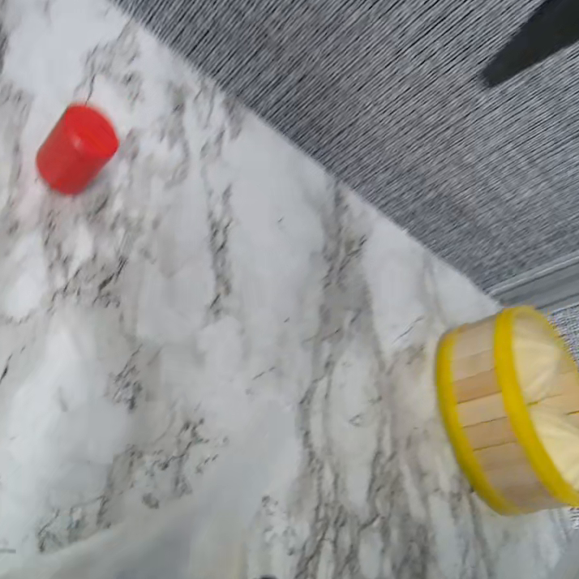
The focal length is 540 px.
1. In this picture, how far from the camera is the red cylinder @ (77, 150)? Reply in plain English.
The distance between the lens and the red cylinder @ (77, 150) is 25.9 centimeters.
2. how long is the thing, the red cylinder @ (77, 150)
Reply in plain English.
End to end, the red cylinder @ (77, 150) spans about 4.3 centimeters.
